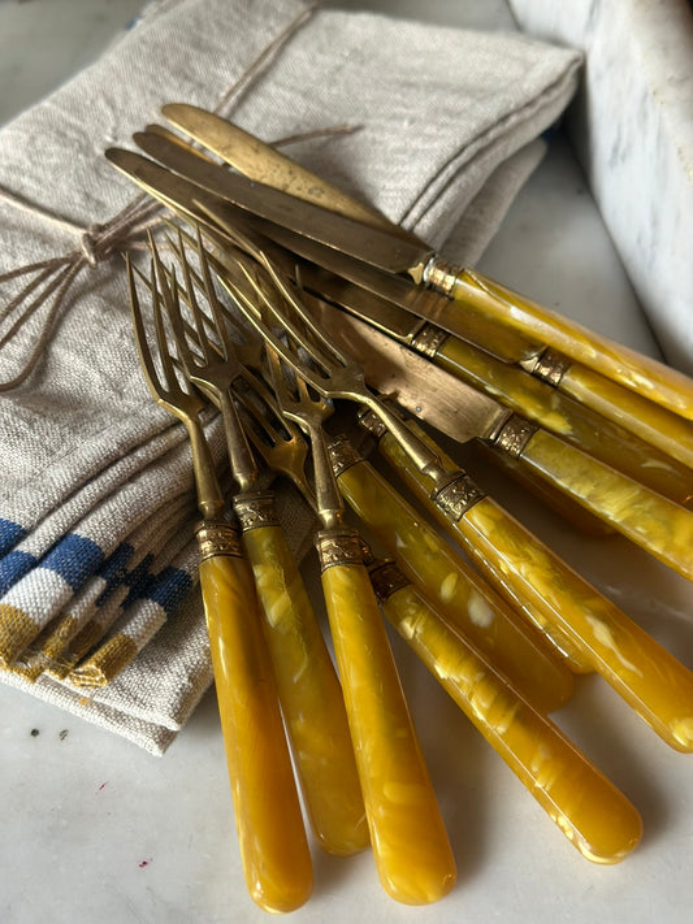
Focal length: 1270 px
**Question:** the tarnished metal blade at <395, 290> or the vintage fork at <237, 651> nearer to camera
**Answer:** vintage fork

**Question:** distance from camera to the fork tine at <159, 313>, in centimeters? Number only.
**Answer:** 33.3

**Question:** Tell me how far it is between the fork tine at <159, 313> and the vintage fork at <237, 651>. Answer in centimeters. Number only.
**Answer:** 10.0

